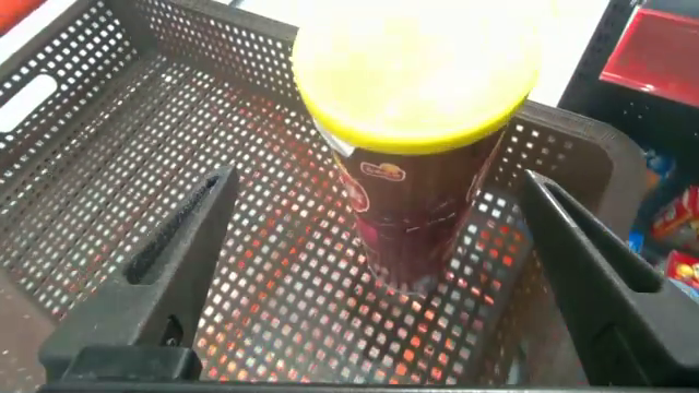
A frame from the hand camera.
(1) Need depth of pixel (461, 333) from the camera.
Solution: 26.9 cm.
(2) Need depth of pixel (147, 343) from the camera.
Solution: 7.3 cm.
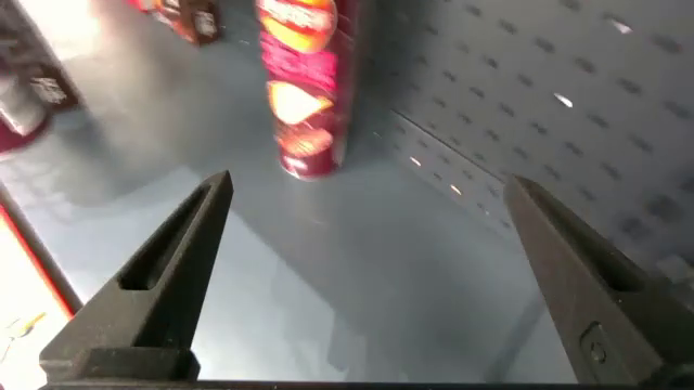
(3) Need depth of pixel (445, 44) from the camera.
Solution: 28.2 cm.
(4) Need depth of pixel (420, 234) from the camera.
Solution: 34.4 cm.
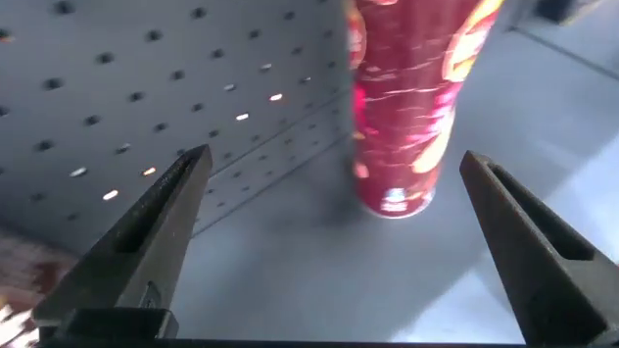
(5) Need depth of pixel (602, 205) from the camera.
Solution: 25.5 cm.
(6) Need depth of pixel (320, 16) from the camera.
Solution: 21.6 cm.
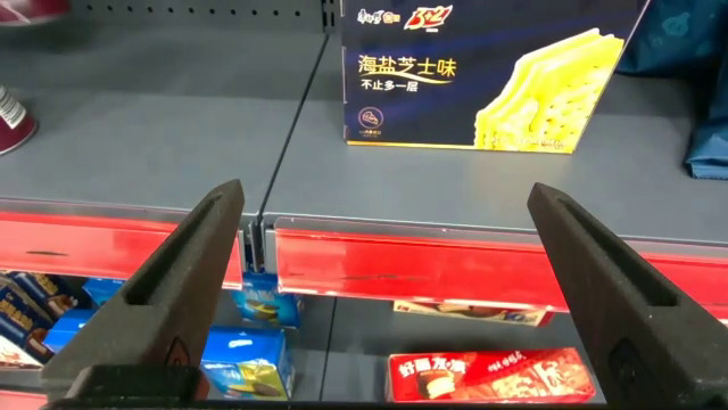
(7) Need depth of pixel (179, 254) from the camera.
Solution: 8.8 cm.
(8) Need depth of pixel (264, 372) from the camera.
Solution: 46.5 cm.
